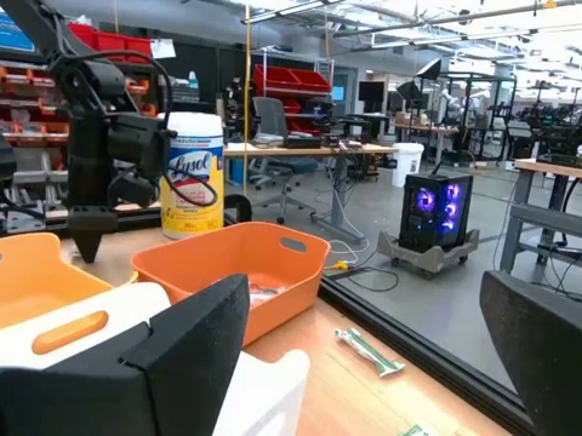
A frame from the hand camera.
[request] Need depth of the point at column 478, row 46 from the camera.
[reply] 4.997m
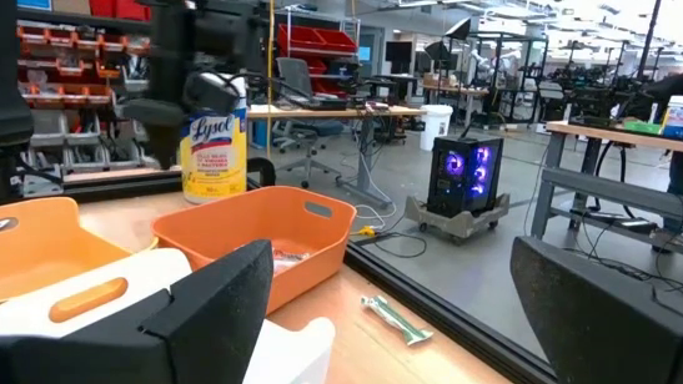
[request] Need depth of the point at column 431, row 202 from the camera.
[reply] 2.607m
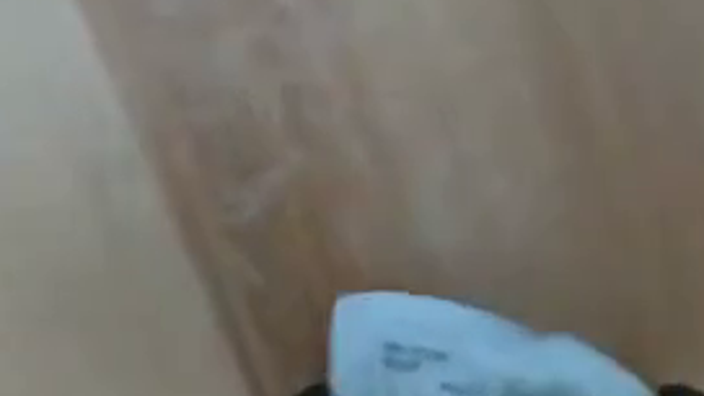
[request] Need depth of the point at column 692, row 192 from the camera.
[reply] 0.094m
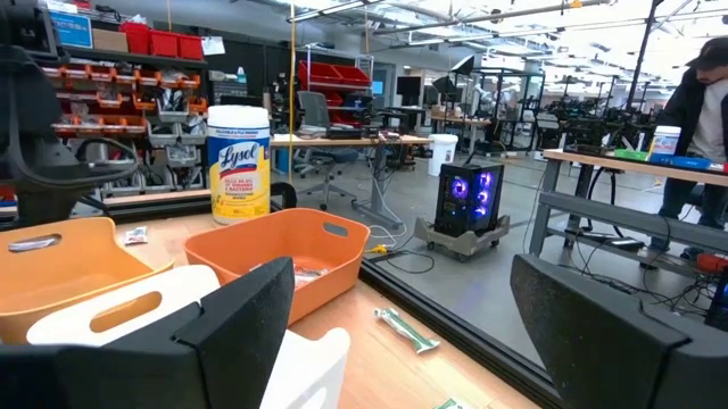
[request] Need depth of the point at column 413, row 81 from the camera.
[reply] 4.766m
